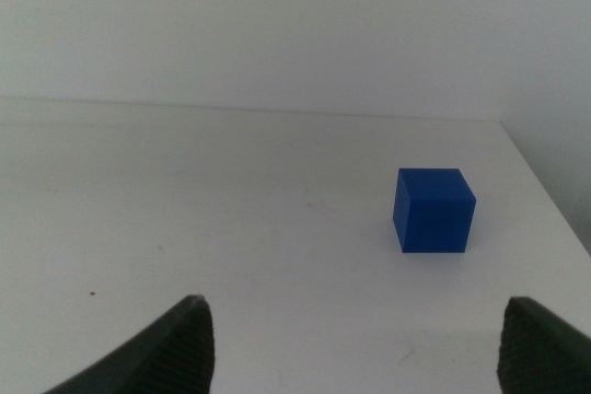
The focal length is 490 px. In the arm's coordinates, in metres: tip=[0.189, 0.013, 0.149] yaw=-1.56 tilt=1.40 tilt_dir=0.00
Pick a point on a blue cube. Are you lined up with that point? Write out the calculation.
Blue cube: at (432, 208)
Going straight down, the gripper lands: below the picture
Gap right in the picture: about 0.075 m
Gap up in the picture: about 0.237 m
Picture right, in the arm's axes = (cos(yaw), sin(yaw)) = (cos(-1.56), sin(-1.56)) = (0.011, -1.000)
Picture up, in the arm's axes = (-sin(yaw), cos(yaw)) = (1.000, 0.011)
Move = gap right * picture right + gap up * picture up = 0.075 * (0.011, -1.000) + 0.237 * (1.000, 0.011) = (0.238, -0.072) m
Target = tip + move = (0.189, 0.013) + (0.238, -0.072) = (0.427, -0.059) m
Length of the move = sqrt(0.238^2 + (-0.072)^2) = 0.249 m
Lined up (within 0.02 m)? 0.249 >= 0.02, so no
